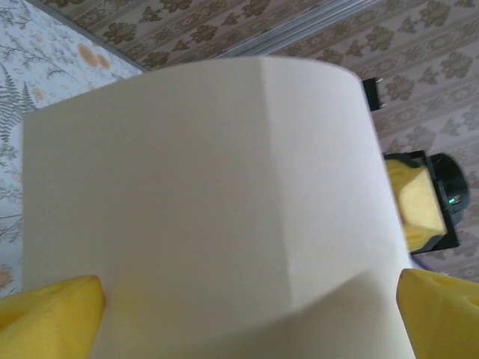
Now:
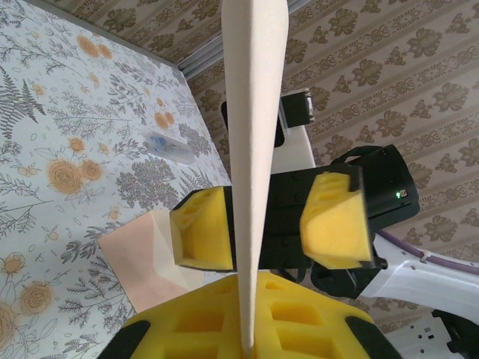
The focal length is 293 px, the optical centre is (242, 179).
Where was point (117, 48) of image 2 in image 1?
[115, 59]
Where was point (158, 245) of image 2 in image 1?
hidden
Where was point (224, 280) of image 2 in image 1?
moved
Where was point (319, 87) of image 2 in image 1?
hidden
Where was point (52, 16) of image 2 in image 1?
[55, 22]
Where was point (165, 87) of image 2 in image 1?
hidden
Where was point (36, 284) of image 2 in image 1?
hidden
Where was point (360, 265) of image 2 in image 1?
moved
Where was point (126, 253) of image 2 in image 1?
hidden
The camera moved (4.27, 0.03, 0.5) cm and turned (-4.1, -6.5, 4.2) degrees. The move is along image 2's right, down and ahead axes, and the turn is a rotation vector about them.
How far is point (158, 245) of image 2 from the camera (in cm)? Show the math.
Same point in image 1: hidden, so can't triangulate
Depth by eye ≈ 44.9 cm
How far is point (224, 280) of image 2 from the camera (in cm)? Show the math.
Same point in image 1: it moved, so can't triangulate
Depth by eye ≈ 8.4 cm
